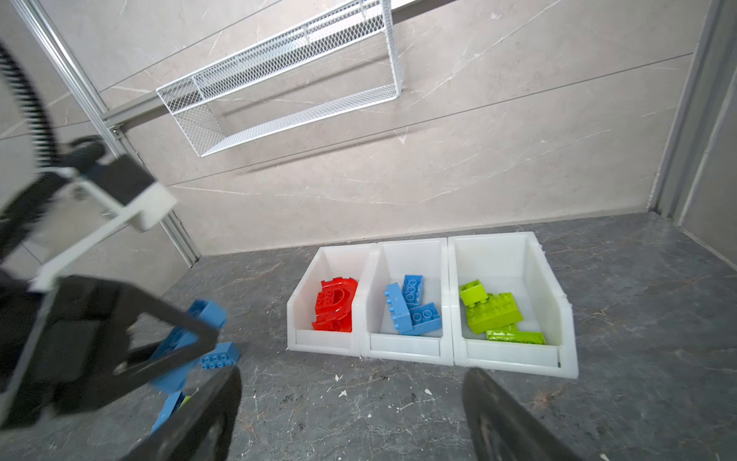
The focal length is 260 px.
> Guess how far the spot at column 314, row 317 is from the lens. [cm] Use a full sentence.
Along the camera's viewing axis, the spot at column 314, row 317 is 44.8 cm out.
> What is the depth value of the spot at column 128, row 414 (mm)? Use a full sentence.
From where the picture was taken, the spot at column 128, row 414 is about 420 mm away.
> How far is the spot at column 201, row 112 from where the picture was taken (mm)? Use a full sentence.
From where the picture was taken, the spot at column 201, row 112 is about 592 mm away.
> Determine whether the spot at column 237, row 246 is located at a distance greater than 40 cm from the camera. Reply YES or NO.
YES
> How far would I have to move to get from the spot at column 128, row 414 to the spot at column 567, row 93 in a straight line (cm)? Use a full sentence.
Taking depth into account, the spot at column 128, row 414 and the spot at column 567, row 93 are 88.7 cm apart.
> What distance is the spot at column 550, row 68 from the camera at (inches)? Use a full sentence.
The range from the camera to the spot at column 550, row 68 is 16.9 in.
